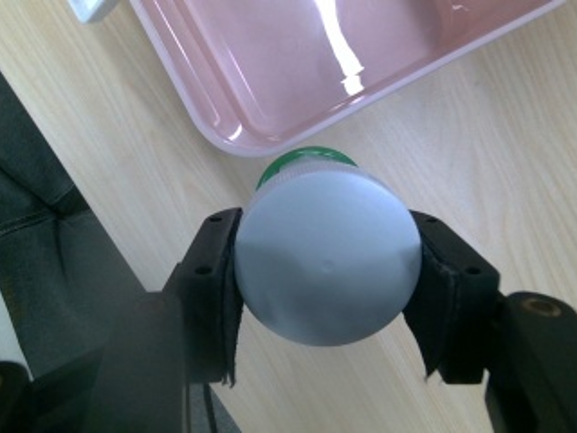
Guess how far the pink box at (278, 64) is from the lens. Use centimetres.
The pink box at (278, 64) appears at a camera distance of 26.2 cm.
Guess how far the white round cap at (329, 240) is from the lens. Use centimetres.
The white round cap at (329, 240) appears at a camera distance of 8.3 cm.
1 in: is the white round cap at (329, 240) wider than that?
Yes.
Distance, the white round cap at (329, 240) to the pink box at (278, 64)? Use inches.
The vector from the white round cap at (329, 240) to the pink box at (278, 64) has a length of 8.2 in.
